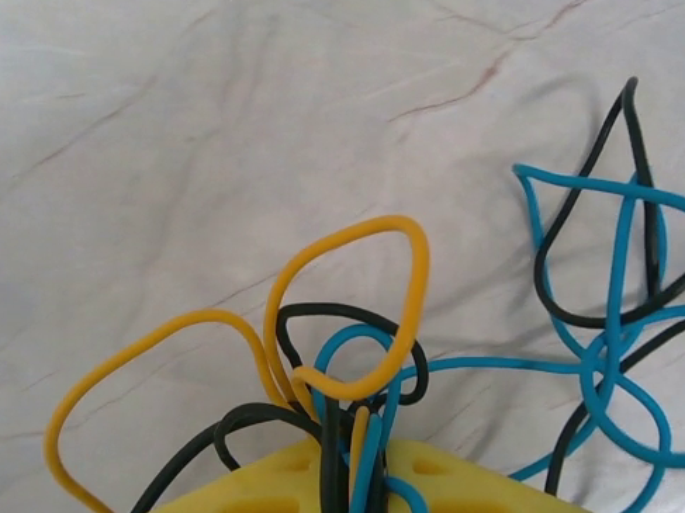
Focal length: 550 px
From the lens, the spot at column 538, row 130 is about 4.5 inches away.
The distance between the lens and the spot at column 256, row 356 is 4.0 inches.
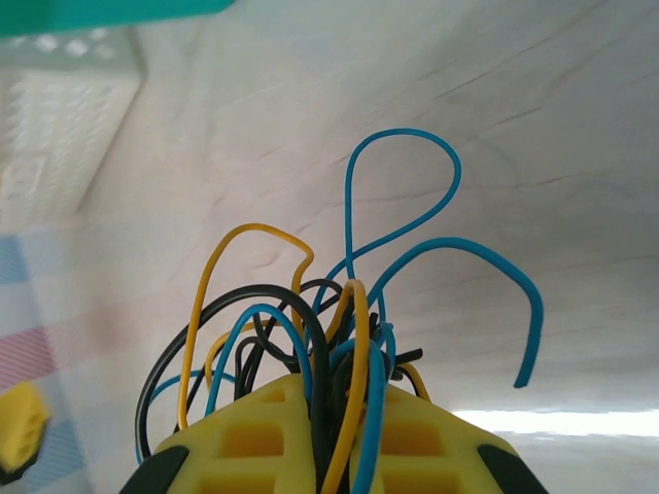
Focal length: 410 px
From the lens, the spot at column 236, row 16 is about 7.4 inches away.
The distance between the lens and the spot at column 32, row 134 is 10.0 inches.
